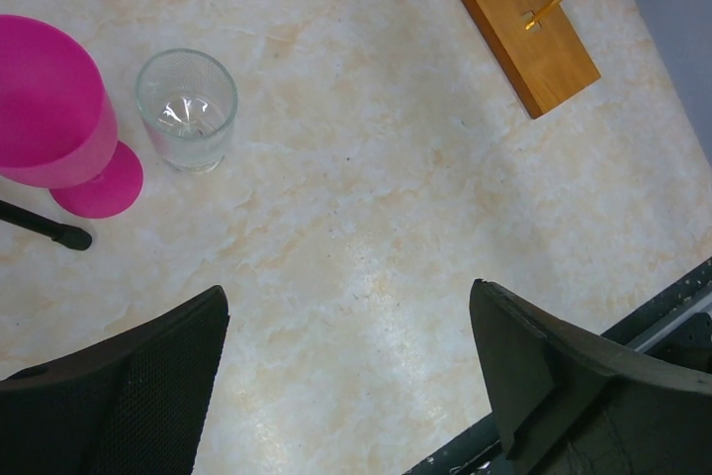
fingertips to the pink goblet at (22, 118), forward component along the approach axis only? About 13.8 centimetres.
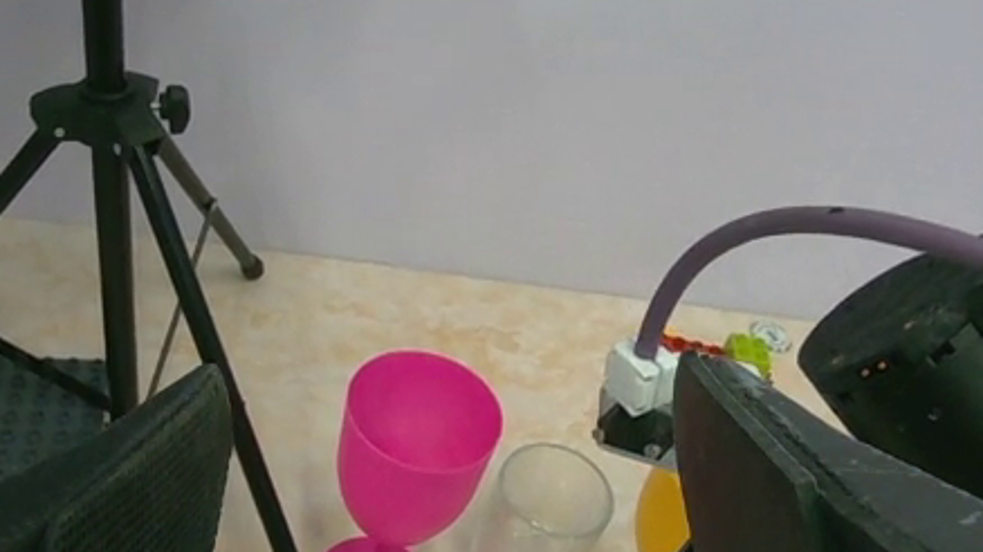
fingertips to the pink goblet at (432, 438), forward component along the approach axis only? About 18.6 centimetres.
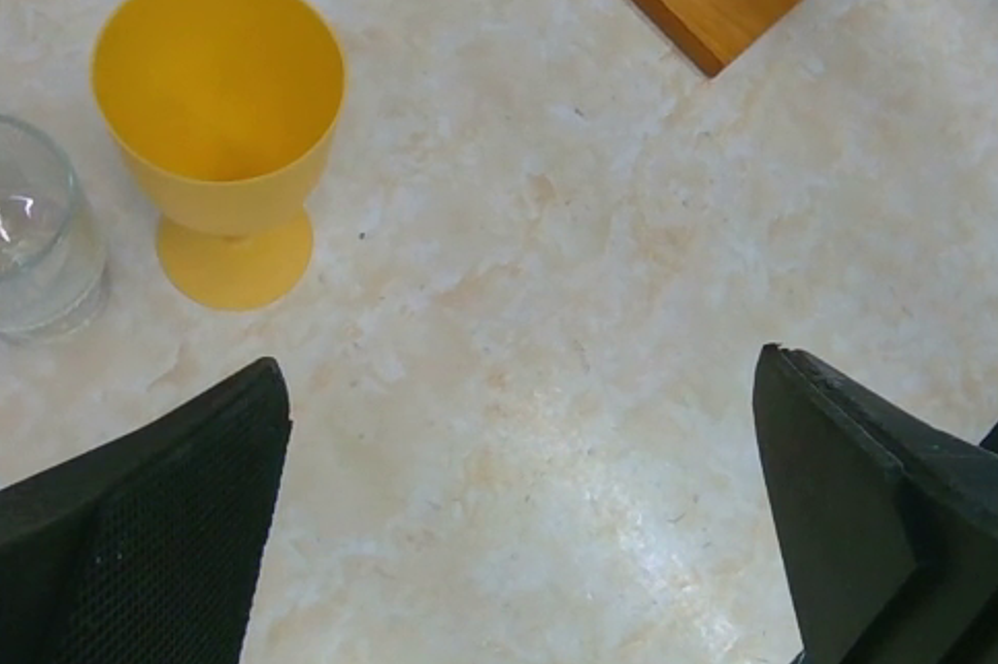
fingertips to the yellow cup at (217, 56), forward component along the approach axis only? About 20.6 centimetres.
